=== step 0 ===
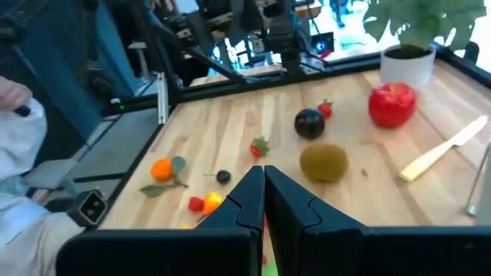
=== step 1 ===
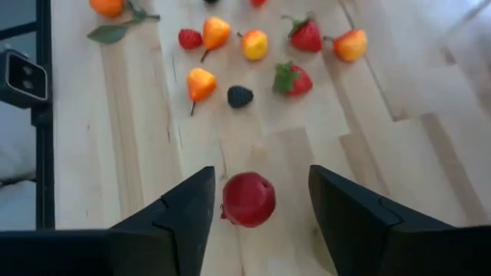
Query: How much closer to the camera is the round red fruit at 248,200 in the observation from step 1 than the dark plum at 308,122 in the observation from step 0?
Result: 26.4 centimeters
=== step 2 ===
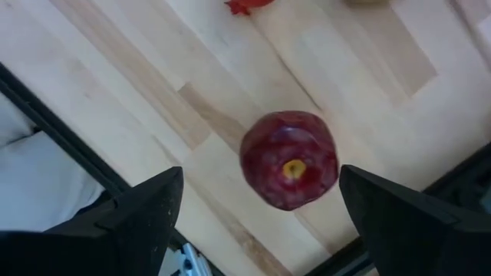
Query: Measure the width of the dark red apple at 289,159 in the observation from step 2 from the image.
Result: 6.1 centimeters
